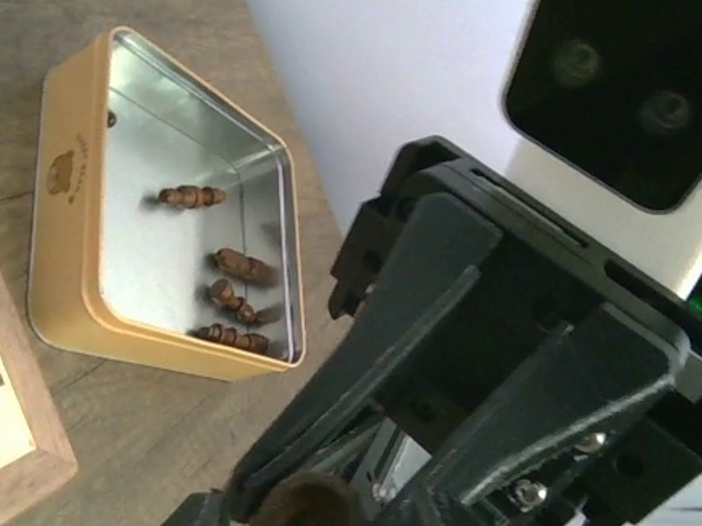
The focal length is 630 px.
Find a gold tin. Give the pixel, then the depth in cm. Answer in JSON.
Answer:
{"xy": [74, 212], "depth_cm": 31.8}

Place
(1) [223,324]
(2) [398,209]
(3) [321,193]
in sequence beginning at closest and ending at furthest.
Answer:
(2) [398,209] → (1) [223,324] → (3) [321,193]

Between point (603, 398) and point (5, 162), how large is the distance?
330mm

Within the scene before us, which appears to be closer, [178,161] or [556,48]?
[556,48]

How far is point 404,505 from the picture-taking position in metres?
0.10

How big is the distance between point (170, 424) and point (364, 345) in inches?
12.11

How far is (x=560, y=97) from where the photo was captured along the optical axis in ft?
0.41

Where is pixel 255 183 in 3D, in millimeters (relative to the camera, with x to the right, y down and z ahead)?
(-78, -64, 513)

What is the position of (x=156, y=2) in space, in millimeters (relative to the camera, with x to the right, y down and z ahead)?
(-154, -205, 497)

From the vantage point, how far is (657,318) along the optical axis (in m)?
0.13

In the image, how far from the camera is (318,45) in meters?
0.68

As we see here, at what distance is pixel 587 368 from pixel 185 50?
47.5cm

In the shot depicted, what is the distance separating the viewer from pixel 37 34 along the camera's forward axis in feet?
1.25

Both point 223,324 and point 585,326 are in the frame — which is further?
point 223,324

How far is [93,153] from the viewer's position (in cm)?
32.4

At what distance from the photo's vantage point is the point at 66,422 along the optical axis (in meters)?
0.32

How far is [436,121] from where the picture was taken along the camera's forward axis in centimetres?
66.1

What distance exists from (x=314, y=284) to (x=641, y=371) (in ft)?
1.59
